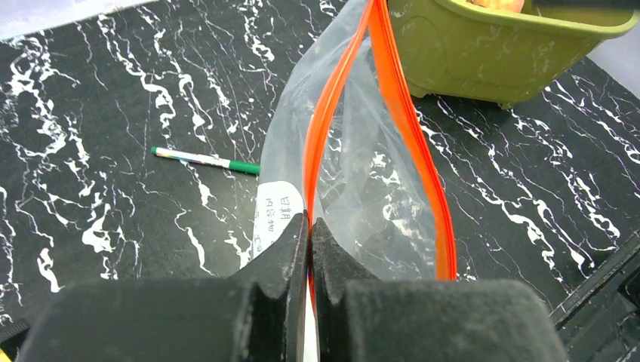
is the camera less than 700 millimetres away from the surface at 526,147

Yes.

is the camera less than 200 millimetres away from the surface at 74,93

No.

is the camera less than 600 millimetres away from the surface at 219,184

Yes.

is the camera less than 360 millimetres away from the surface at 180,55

No.

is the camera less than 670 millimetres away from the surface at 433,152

Yes.

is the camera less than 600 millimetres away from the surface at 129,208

Yes.

